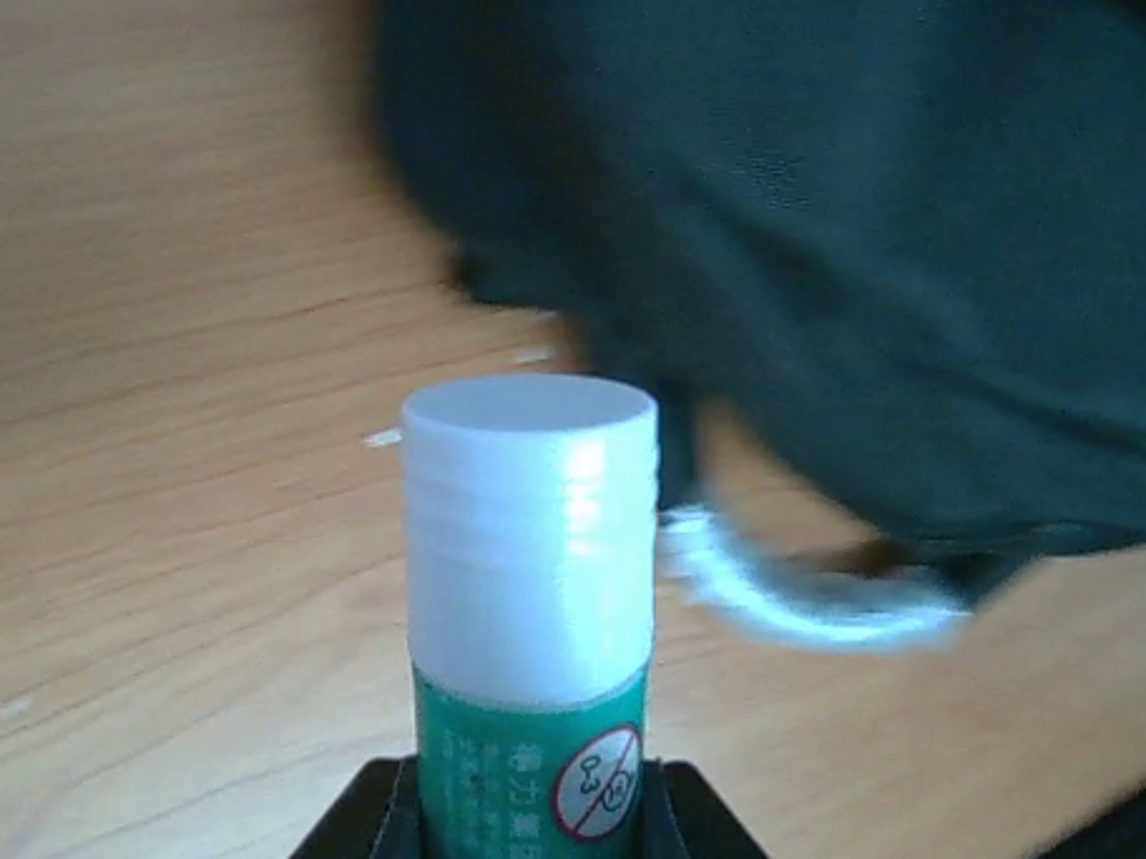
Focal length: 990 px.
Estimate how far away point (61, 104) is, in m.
0.197
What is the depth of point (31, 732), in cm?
19.4
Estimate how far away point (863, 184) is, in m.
0.182
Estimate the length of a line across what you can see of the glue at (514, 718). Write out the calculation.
Actual span ≈ 1.8 cm
Endpoints: (415, 718), (642, 718)
Span in pixels = 642 - 415 = 227 px
